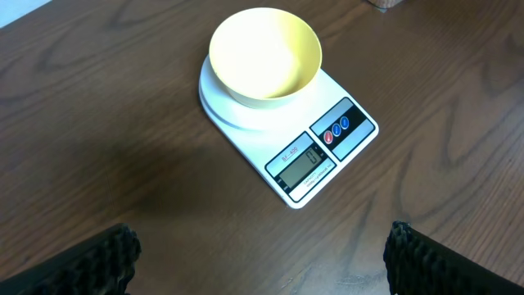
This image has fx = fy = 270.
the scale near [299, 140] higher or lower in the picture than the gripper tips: Higher.
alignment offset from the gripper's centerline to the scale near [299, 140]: Right 4.1 centimetres and down 5.8 centimetres.
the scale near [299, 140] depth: 31.3 centimetres.
